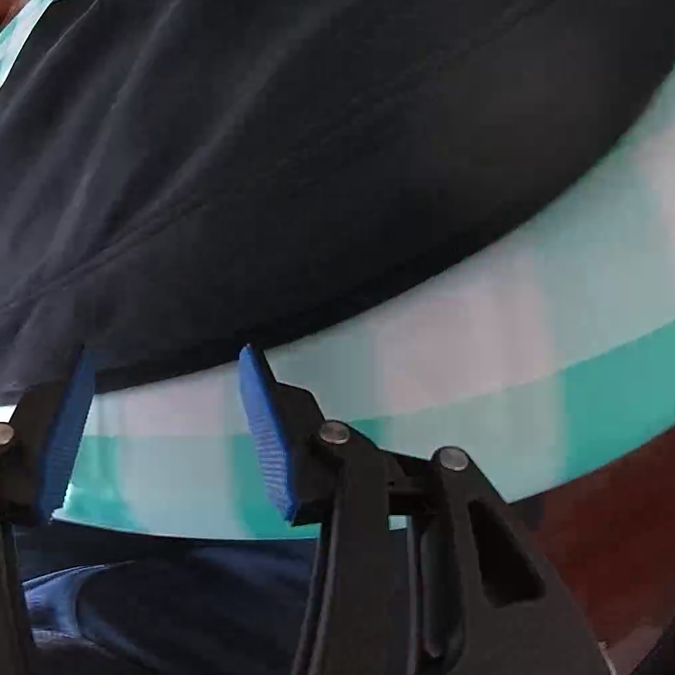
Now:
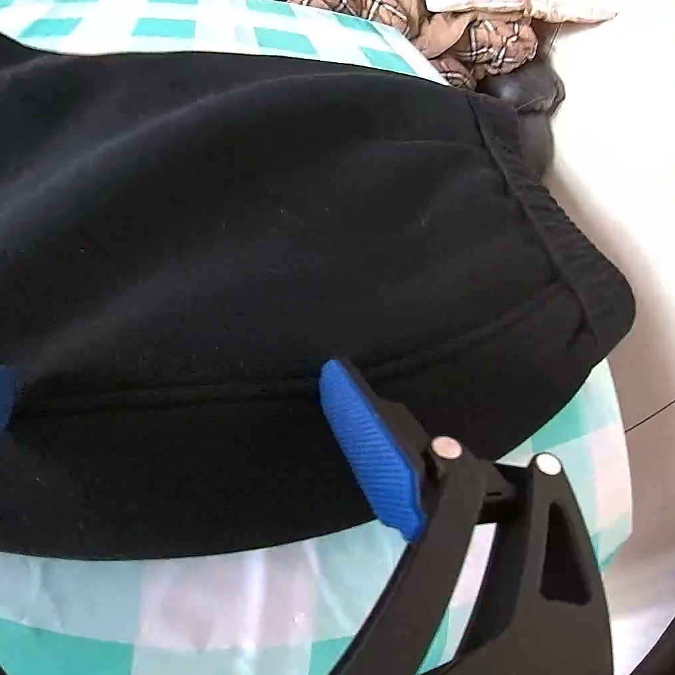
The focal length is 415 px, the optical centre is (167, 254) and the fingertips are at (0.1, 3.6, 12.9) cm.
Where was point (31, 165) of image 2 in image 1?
[140, 48]
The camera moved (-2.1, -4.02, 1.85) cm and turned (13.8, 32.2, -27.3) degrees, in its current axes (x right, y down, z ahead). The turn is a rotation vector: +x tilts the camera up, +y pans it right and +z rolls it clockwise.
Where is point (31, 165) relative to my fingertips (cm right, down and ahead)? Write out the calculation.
Match in image 1: (140, 48)
Lens distortion: too large to triangulate
Depth ≈ 17.9 cm
Right of the camera ≈ -6.2 cm
Down from the camera ≈ -4.1 cm
Offset = (right, down, depth) - fingertips = (-6.2, -4.1, 17.9) - (0.1, 3.6, 12.9) = (-6.3, -7.7, 5.0) cm
Would the fingertips close on that exact spot? no
